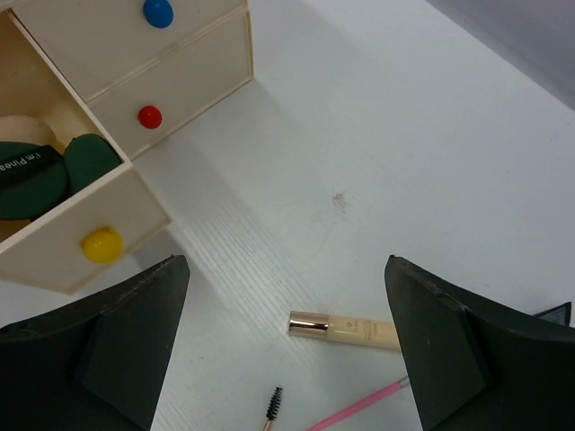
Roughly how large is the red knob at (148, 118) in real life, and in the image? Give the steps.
Real size: about 1.9 cm
Opposite edges: (142, 125), (158, 109)
Size in the image = sqrt((158 - 142)^2 + (125 - 109)^2) = 23 px
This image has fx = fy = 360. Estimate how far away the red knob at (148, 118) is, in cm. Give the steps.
Depth = focal length * real size / size in the image = 360 * 1.9 / 23 = 29.7 cm
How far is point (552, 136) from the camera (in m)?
0.345
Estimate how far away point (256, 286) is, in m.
0.285
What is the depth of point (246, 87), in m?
0.358
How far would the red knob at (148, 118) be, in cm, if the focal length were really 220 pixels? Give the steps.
Depth = focal length * real size / size in the image = 220 * 1.9 / 23 = 18.2 cm
